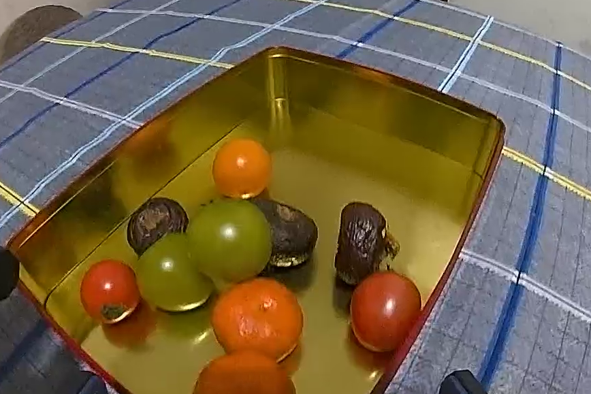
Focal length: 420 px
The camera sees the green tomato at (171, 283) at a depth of 18.4cm.
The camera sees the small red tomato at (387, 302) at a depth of 16.9cm.
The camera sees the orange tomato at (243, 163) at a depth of 22.8cm.
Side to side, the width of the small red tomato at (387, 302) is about 2.9cm.
